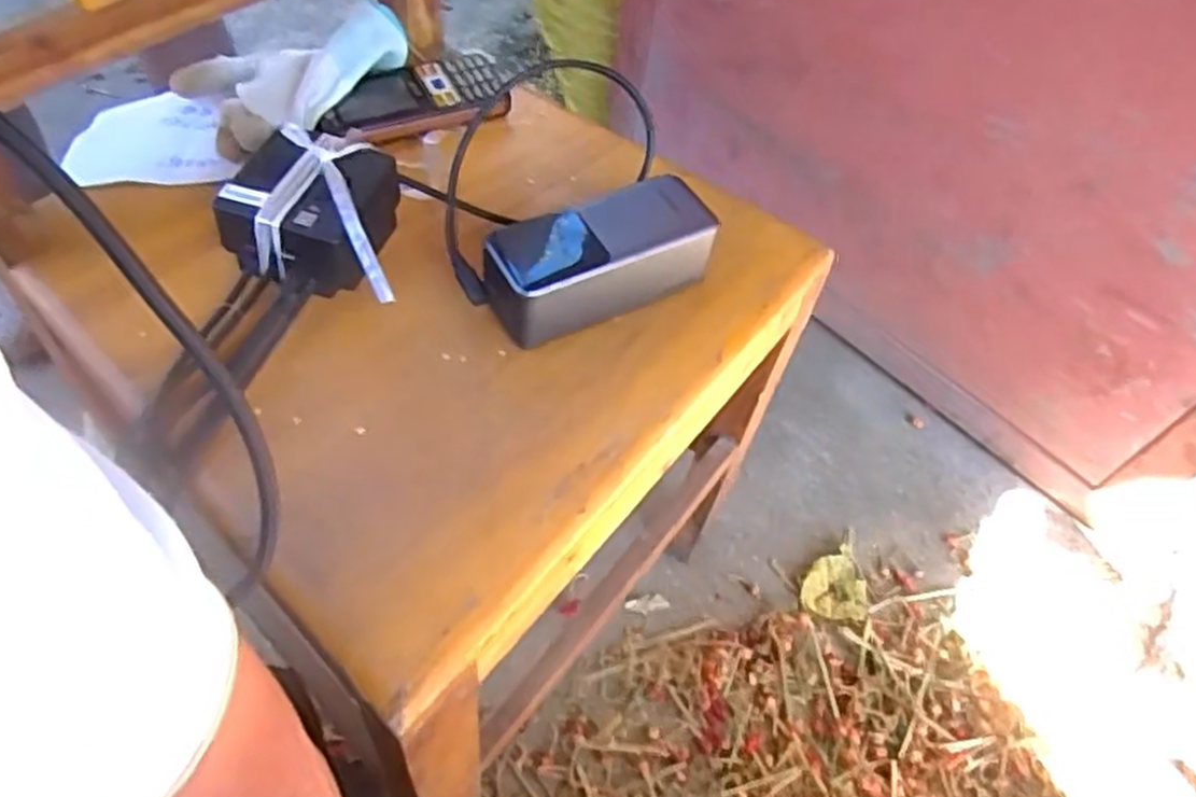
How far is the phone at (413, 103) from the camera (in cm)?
57.2
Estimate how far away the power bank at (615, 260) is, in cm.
47.9
